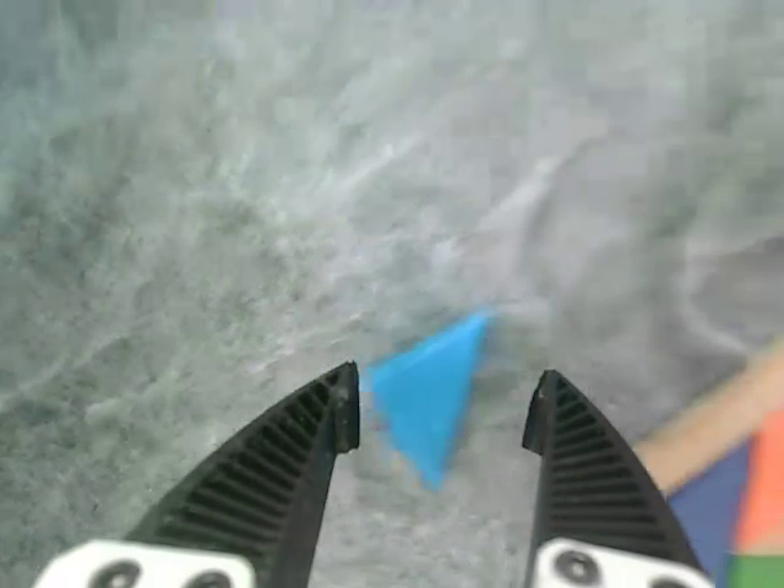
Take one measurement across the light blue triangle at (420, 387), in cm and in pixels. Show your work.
True size ≈ 2.8 cm
Edge pixels: (367, 371), (468, 402)
Apparent size = √((468 − 367)² + (402 − 371)²) = 106 px
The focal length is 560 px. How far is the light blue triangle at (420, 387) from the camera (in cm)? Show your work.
Depth = focal length × true size / apparent size = 560 × 2.8 / 106 = 14.8 cm
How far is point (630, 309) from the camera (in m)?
0.14
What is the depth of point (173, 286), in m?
0.14
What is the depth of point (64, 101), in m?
0.13
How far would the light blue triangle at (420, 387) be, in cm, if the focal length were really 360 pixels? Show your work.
Depth = focal length × true size / apparent size = 360 × 2.8 / 106 = 9.5 cm
